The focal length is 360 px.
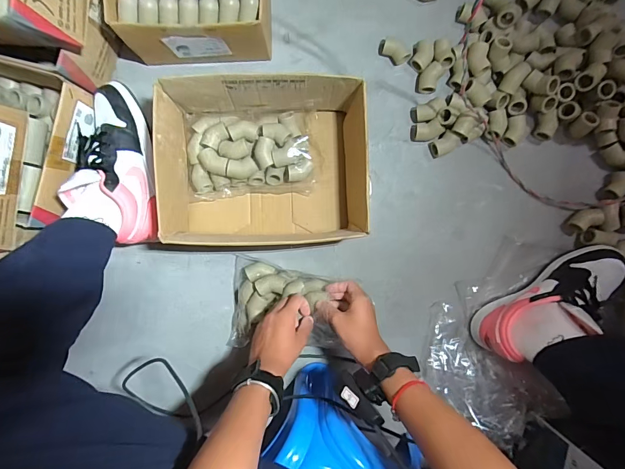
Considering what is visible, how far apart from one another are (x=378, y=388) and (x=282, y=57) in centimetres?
54.4

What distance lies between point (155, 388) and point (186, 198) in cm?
33.4

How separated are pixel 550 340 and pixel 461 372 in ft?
0.527

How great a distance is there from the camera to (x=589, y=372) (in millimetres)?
434

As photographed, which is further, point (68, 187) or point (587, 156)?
point (587, 156)

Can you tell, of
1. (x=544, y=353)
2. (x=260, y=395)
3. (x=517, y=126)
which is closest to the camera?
(x=260, y=395)

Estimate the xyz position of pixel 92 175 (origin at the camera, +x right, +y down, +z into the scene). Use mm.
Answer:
(-313, -84, 515)

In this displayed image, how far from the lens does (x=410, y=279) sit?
0.625 metres

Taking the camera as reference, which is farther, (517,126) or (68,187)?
(517,126)

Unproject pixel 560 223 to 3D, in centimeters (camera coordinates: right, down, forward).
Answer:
(41.5, -1.8, 60.2)

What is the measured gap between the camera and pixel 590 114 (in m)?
0.558

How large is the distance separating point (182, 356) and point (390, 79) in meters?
0.602

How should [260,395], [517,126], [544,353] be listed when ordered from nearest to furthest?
[260,395]
[544,353]
[517,126]

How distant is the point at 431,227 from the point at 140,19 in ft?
1.806

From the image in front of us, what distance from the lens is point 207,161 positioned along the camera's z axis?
57.4 centimetres

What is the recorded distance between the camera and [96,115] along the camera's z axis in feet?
1.892

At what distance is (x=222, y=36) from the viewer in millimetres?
535

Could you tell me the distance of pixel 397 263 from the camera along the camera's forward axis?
0.625m

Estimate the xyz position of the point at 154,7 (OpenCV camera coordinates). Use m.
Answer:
(-0.224, -0.322, 0.513)

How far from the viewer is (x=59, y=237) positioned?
467 mm

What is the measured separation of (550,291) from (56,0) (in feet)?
2.551

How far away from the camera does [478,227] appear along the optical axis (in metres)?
0.611
